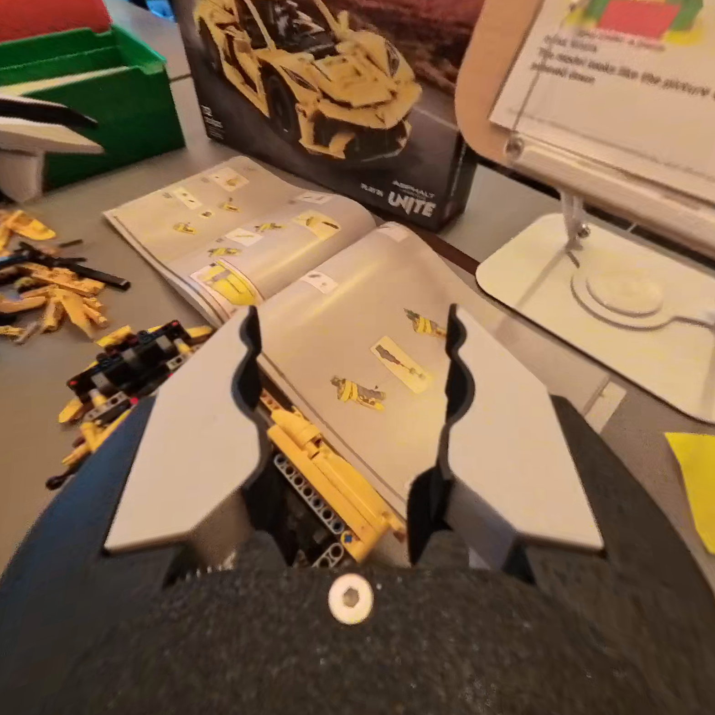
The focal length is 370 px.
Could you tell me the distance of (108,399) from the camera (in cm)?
26.2

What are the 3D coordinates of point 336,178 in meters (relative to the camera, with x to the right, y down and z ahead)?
(-0.024, -0.212, 0.427)

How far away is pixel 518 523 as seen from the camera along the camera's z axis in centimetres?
6.3

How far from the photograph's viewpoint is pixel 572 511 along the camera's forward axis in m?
0.065

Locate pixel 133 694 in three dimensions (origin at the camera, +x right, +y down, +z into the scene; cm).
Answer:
(-2.5, 3.8, 4.3)

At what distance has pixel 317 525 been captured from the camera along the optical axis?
21.4 cm

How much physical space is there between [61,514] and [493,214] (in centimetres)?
45.2

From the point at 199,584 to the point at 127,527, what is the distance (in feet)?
0.067

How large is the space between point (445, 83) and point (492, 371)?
303 mm

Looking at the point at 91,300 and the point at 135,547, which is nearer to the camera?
the point at 135,547

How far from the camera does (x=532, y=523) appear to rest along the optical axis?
6.3 cm

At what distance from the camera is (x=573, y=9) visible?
0.205 metres

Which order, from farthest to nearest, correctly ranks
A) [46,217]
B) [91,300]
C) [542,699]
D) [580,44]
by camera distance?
[46,217] > [91,300] > [580,44] > [542,699]

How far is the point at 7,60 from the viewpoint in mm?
485

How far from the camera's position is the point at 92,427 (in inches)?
8.62

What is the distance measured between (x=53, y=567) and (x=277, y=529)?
0.166m

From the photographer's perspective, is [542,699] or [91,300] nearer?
[542,699]

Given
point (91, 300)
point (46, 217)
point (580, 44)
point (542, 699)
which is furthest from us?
point (46, 217)

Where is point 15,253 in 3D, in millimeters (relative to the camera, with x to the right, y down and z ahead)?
(-354, -109, 378)

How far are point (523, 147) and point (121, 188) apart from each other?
47.1cm

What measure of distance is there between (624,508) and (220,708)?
0.067 meters

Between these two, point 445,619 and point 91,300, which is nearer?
point 445,619

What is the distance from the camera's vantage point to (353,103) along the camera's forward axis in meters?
0.352
